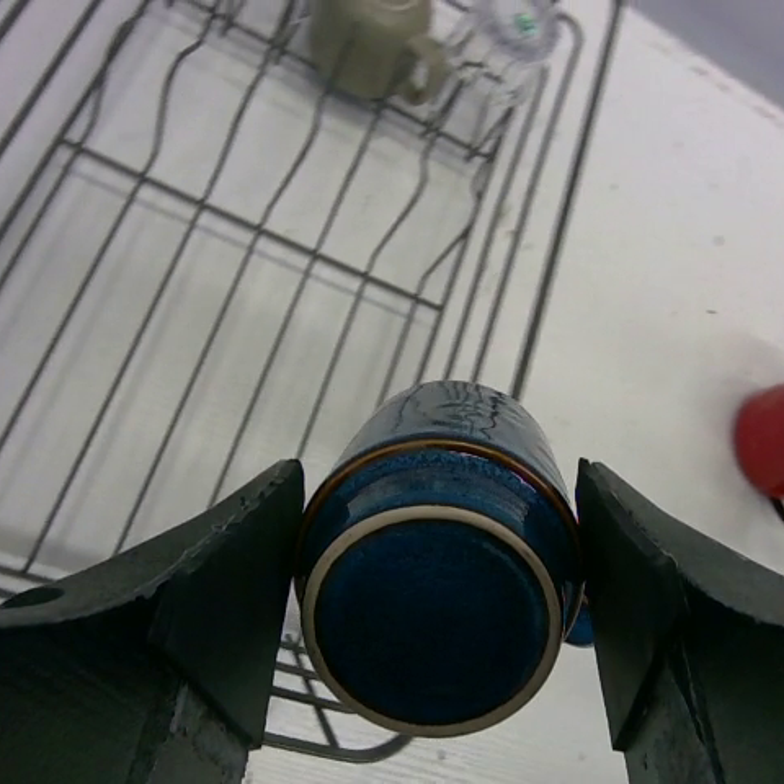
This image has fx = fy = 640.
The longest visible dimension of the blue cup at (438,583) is 8cm.
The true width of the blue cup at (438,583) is 6cm.
